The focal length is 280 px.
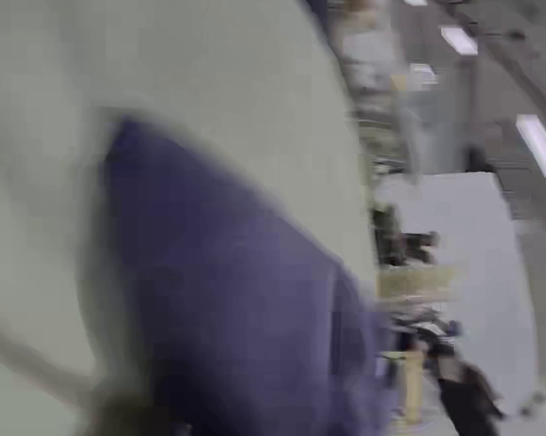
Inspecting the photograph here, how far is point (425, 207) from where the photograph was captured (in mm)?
5093

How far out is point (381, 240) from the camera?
3044mm

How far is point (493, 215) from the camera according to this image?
4337mm

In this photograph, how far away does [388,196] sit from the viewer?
561.9 cm

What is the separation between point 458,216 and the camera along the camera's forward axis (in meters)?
4.67

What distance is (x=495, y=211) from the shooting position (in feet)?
14.30
